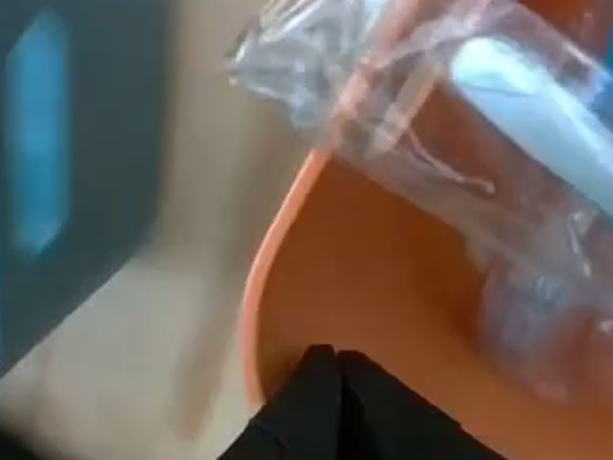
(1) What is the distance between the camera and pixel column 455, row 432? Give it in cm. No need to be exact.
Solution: 7cm
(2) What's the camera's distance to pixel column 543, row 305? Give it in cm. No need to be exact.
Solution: 15cm
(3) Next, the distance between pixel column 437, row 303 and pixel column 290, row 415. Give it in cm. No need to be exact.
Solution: 8cm
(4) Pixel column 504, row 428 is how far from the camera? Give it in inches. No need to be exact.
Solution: 6in
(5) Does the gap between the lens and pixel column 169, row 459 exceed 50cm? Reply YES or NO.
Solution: NO
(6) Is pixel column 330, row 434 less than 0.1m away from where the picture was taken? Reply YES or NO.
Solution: YES
